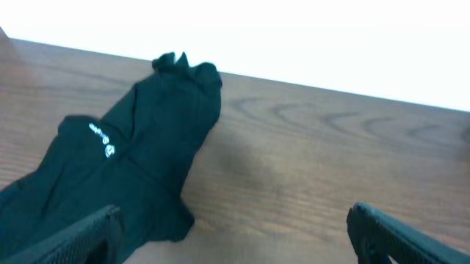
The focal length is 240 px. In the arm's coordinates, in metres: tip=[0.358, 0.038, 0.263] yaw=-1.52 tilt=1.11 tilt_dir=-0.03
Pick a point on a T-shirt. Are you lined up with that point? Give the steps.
T-shirt: at (118, 160)
Going straight down, the gripper lands: below the picture
Offset right in the picture ≈ -0.146 m
Offset up in the picture ≈ 0.158 m
Picture right, in the arm's axes = (cos(yaw), sin(yaw)) = (cos(-1.52), sin(-1.52)) = (0.051, -0.999)
Picture up, in the arm's axes = (-sin(yaw), cos(yaw)) = (0.999, 0.051)
Move = offset right * picture right + offset up * picture up = -0.146 * (0.051, -0.999) + 0.158 * (0.999, 0.051) = (0.150, 0.154) m
Goal = tip + move = (0.358, 0.038) + (0.150, 0.154) = (0.508, 0.192) m
Length of the move = sqrt(0.150^2 + 0.154^2) = 0.215 m
Lined up (within 0.02 m)? 0.215 >= 0.02, so no
